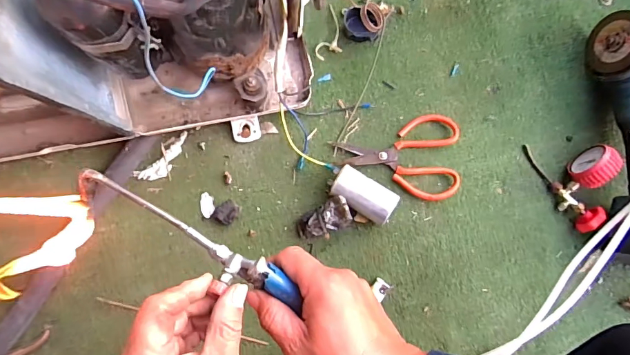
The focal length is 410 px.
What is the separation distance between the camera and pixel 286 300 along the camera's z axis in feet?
1.096

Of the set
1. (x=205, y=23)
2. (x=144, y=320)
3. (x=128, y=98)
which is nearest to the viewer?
(x=144, y=320)

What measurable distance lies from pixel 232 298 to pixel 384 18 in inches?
18.96

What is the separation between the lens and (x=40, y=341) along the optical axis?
0.604 m

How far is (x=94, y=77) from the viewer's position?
1.769 feet

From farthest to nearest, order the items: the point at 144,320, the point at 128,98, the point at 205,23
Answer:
the point at 128,98 > the point at 205,23 > the point at 144,320

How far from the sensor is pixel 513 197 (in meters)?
0.625

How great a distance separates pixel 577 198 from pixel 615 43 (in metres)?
0.234

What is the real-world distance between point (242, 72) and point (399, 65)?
0.817 feet

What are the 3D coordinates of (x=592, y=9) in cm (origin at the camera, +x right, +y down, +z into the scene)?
(43.6, -26.4, 63.7)

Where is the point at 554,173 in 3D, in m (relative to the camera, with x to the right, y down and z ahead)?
(0.379, -0.007, 0.638)

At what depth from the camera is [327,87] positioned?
0.652 metres

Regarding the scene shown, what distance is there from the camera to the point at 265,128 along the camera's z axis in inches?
25.28

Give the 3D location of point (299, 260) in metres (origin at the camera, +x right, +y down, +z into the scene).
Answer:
(-0.013, 0.067, 0.334)

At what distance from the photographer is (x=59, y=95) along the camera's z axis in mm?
425

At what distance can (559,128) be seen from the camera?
0.643 meters

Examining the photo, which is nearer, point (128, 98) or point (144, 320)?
point (144, 320)

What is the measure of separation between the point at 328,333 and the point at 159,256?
39.9 cm

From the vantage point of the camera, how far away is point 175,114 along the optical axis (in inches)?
24.69

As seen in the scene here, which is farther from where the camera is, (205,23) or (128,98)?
(128,98)

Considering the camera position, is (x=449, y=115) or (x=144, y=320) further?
(x=449, y=115)

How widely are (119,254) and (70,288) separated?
88 mm

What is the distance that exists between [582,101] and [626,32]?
0.361ft
